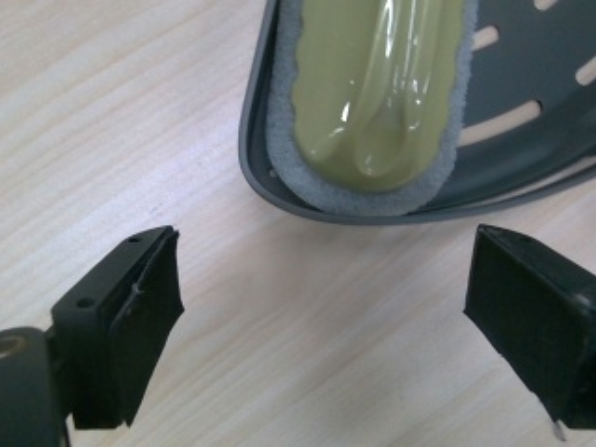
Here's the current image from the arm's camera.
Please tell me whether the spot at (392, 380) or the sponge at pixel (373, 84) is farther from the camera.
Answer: spot at (392, 380)
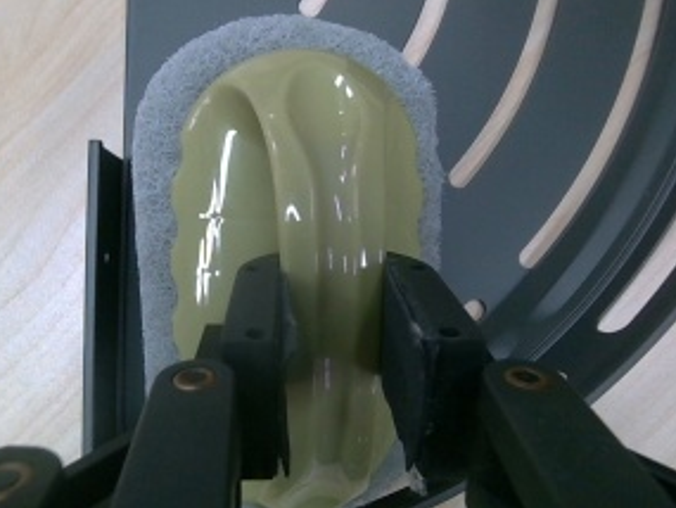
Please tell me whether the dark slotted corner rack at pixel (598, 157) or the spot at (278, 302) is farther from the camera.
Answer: dark slotted corner rack at pixel (598, 157)
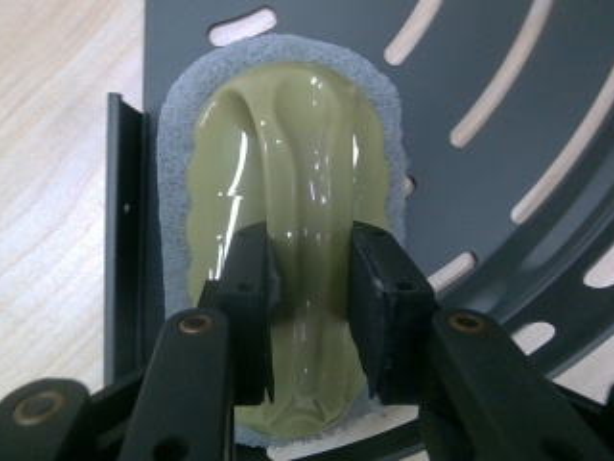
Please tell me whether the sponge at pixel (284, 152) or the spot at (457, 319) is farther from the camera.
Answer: sponge at pixel (284, 152)
